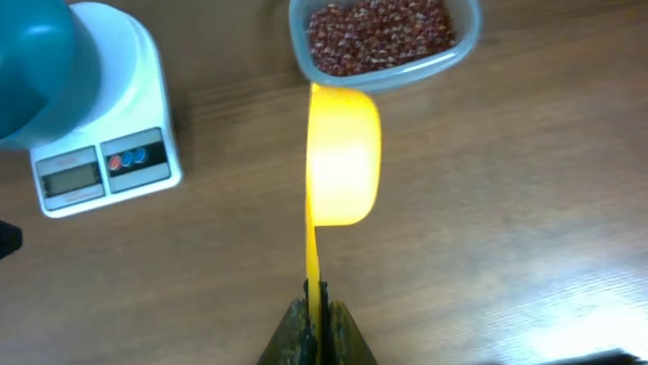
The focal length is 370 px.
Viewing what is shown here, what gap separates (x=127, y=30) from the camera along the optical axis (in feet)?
1.289

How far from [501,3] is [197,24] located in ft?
1.110

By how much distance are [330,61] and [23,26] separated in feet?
1.051

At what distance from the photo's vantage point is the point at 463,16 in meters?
0.331

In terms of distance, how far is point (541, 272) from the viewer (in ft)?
1.141

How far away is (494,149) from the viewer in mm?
371

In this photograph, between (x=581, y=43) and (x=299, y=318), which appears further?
(x=581, y=43)

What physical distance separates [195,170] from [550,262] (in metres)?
0.366

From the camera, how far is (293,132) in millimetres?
393

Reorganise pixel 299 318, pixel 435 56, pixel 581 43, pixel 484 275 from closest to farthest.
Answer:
pixel 299 318
pixel 435 56
pixel 484 275
pixel 581 43

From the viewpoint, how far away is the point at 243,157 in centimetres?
39.4

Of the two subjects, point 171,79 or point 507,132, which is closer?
point 507,132

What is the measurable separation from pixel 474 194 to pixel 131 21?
16.21 inches

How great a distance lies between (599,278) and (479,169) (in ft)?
0.482

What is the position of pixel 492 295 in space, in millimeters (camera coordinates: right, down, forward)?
(159, 107, 348)

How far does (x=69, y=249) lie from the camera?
396 mm

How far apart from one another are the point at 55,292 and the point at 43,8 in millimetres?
295

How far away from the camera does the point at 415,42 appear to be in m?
0.347

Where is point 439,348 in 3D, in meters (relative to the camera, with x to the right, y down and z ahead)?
(0.109, 0.156, 0.345)

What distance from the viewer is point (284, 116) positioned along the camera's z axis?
0.397 meters

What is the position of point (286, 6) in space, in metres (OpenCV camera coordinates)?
(-0.042, -0.200, 0.419)

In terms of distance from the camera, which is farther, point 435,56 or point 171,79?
point 171,79

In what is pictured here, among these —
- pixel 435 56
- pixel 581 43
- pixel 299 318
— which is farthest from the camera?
pixel 581 43
